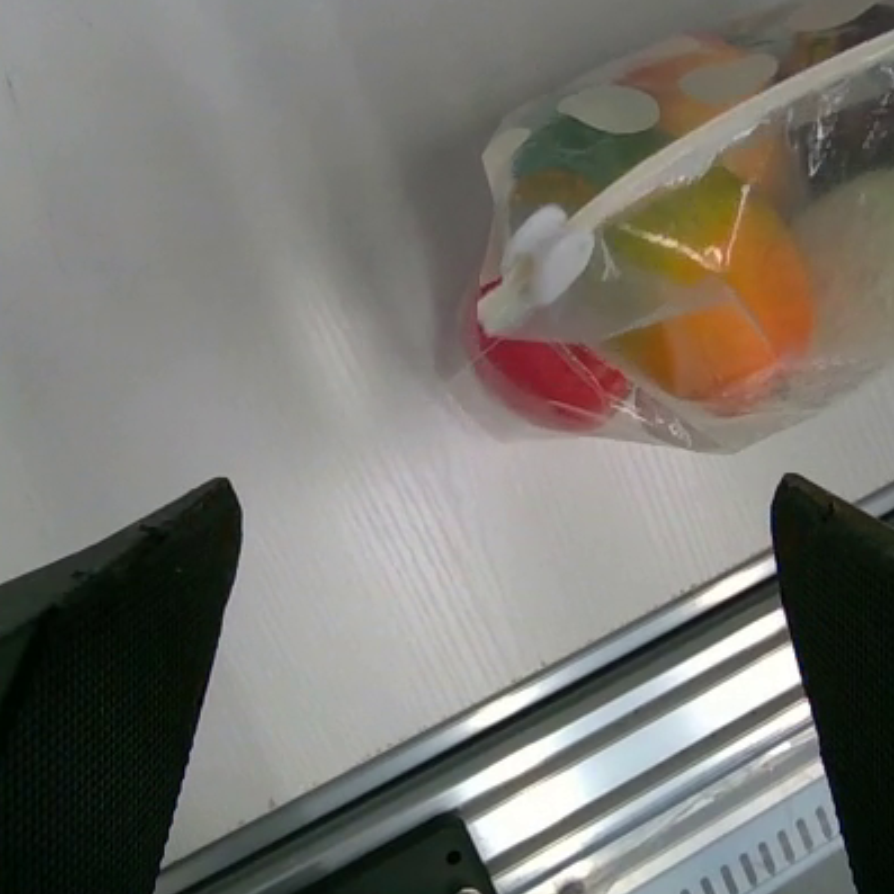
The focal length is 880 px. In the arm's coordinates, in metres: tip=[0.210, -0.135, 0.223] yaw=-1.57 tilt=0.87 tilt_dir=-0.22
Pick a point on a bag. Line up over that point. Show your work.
Bag: pixel (800, 215)
Going straight down, the gripper lands at: (379, 414)
Error right in the image ≈ 0.103 m
Error up in the image ≈ 0.062 m
Image right, in the arm's axes = (cos(yaw), sin(yaw)) = (cos(-1.57), sin(-1.57)) = (0.001, -1.000)
Image up, in the arm's axes = (-sin(yaw), cos(yaw)) = (1.000, 0.001)
Move = error right × image right + error up × image up = 0.103 × (0.001, -1.000) + 0.062 × (1.000, 0.001) = (0.062, -0.103) m
New position = tip + move = (0.210, -0.135) + (0.062, -0.103) = (0.272, -0.238) m
Length of the move = √(0.062² + (-0.103)²) = 0.120 m
Lined up before moving (within 0.02 m)? 0.120 ≥ 0.02, so no
